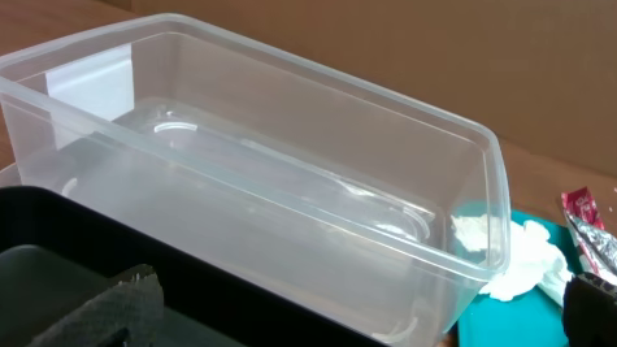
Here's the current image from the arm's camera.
left or right from the gripper to the teal tray near [512, 338]:
right
TCP vertical move in camera frame for the teal tray near [512, 338]:
down
forward distance from the jaw tips along the tool axis to the matte black tray near [44, 243] (meters):
0.134
L/R of the matte black tray near [44, 243] w.r.t. gripper:
left
forward reach from fingertips to the teal tray near [512, 338] (meters):
0.142
